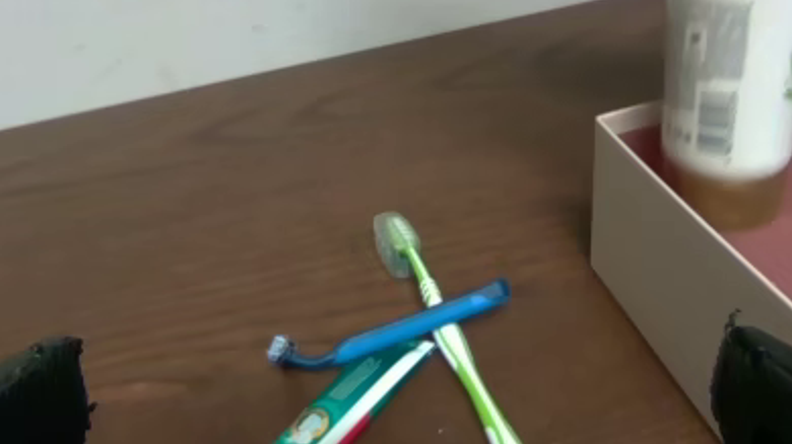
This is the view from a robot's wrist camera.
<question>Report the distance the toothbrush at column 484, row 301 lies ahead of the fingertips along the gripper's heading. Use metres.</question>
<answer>Roughly 0.178 metres</answer>
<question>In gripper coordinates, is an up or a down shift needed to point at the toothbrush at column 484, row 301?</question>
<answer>Down</answer>
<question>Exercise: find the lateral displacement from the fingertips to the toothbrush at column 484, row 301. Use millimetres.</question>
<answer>Right 46 millimetres</answer>
